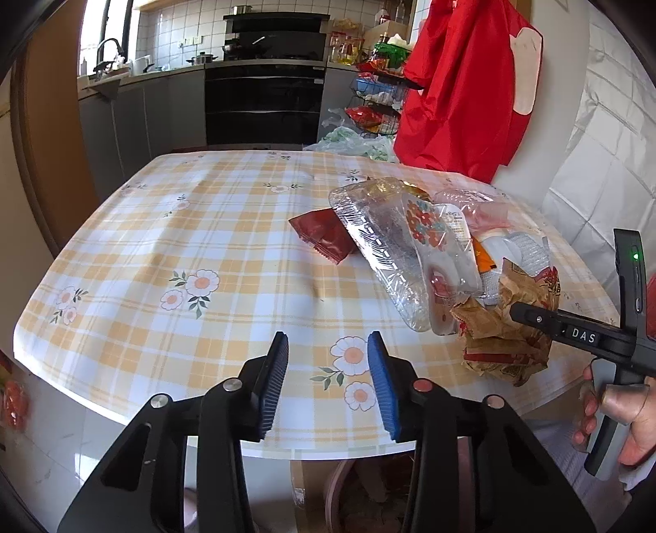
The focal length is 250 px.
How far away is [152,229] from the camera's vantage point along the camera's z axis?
29.3 centimetres

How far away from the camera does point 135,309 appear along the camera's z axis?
0.668 feet

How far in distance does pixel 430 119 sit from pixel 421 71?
171 millimetres

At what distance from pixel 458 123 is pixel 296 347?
0.630 m

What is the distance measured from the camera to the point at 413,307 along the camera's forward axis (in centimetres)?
22.8

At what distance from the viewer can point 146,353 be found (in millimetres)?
177

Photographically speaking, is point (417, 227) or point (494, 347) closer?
point (494, 347)

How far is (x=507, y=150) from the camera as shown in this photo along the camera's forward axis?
0.501 meters

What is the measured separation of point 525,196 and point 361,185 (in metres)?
0.761

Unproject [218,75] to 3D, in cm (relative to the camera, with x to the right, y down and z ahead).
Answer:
(-77.9, -142.0, 127.9)

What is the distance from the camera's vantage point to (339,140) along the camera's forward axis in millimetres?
1153

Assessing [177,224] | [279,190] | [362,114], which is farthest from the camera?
[362,114]

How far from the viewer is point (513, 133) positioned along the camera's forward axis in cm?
45.6

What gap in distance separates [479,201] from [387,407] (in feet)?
1.235

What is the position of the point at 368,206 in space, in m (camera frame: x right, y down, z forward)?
(0.044, -0.069, 0.254)

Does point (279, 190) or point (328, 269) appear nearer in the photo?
point (328, 269)

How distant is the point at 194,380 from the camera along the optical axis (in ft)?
0.562
